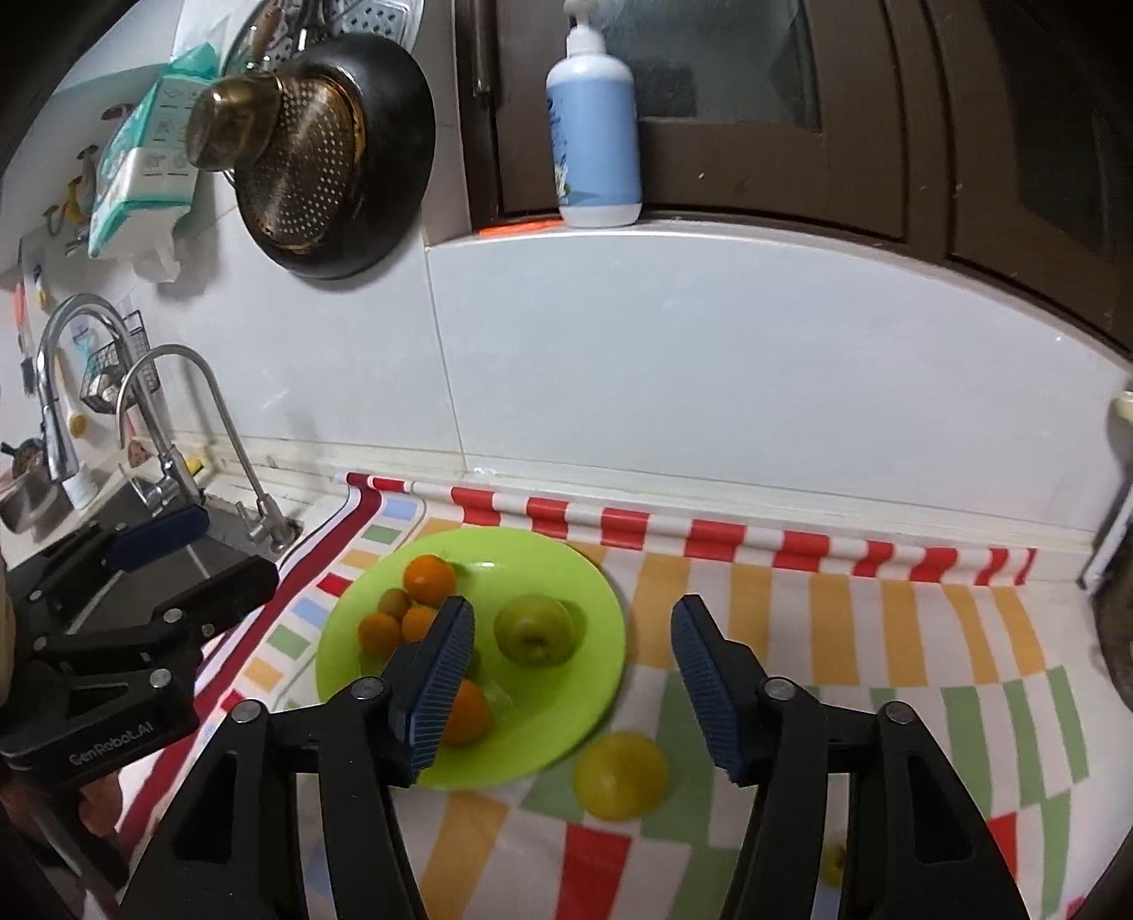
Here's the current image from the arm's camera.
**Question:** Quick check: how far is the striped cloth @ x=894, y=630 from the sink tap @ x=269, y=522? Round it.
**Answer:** Best guess: 60 centimeters.

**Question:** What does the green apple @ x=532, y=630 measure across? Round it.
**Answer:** I'd estimate 5 centimeters.

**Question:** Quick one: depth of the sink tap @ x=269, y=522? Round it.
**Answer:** 39 centimeters from the camera.

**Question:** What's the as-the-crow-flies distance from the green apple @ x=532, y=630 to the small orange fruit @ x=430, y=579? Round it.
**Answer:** Somewhere around 10 centimeters.

